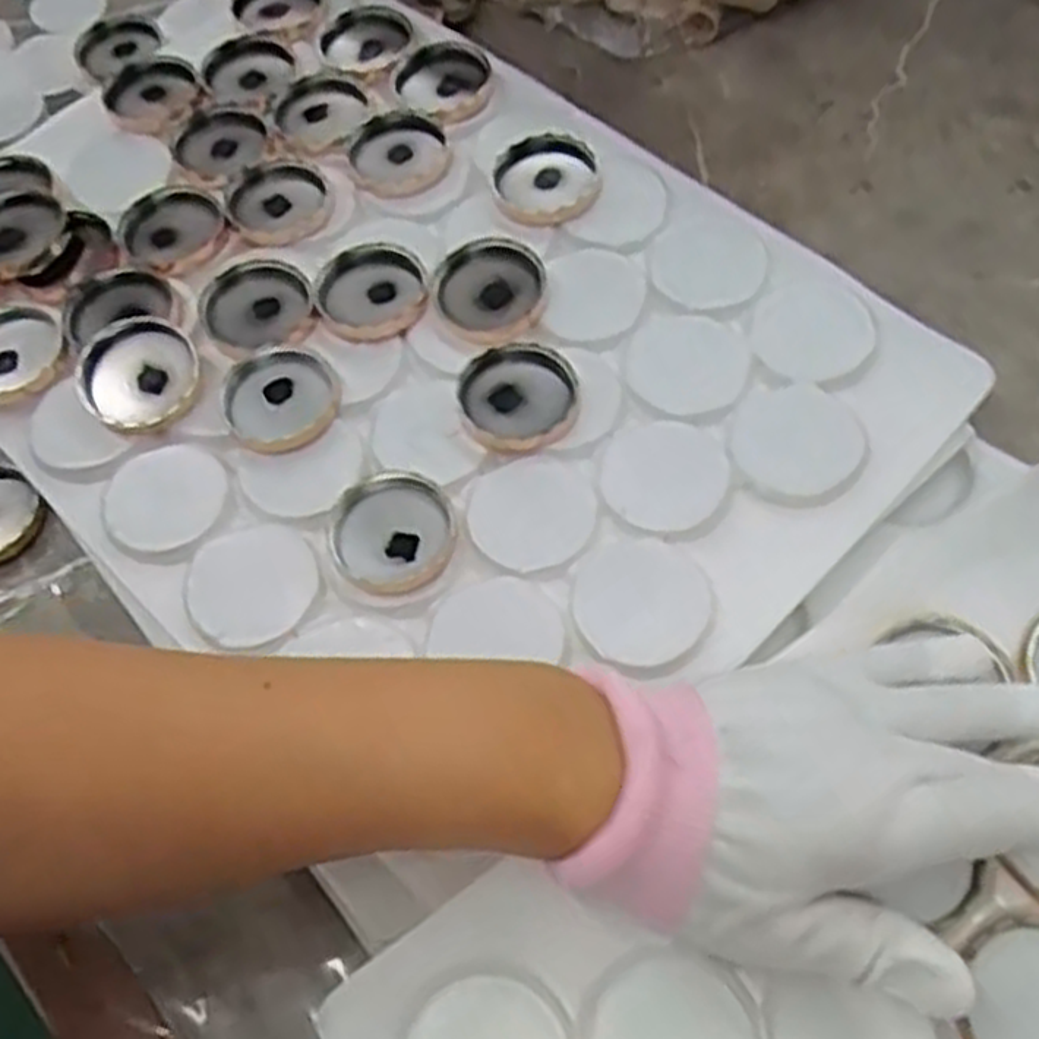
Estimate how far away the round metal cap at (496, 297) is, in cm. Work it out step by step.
Edge pixels: (434, 288), (546, 288)
Actual span: about 4.8 cm
Span in the image = 546 - 434 = 112 px
Focal length: about 1080 px
Depth = focal length * actual span / span in the image = 1080 * 4.8 / 112 = 46.3 cm
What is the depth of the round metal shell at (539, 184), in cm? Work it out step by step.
Edge pixels: (491, 178), (601, 178)
Actual span: about 5.0 cm
Span in the image = 601 - 491 = 110 px
Depth = focal length * actual span / span in the image = 1080 * 5.0 / 110 = 49.1 cm
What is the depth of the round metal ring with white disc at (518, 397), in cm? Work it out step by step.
Edge pixels: (457, 397), (579, 397)
Actual span: about 4.9 cm
Span in the image = 579 - 457 = 122 px
Depth = focal length * actual span / span in the image = 1080 * 4.9 / 122 = 43.4 cm
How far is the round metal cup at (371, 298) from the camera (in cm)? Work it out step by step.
Edge pixels: (316, 292), (428, 292)
Actual span: about 4.9 cm
Span in the image = 428 - 316 = 112 px
Depth = focal length * actual span / span in the image = 1080 * 4.9 / 112 = 47.2 cm
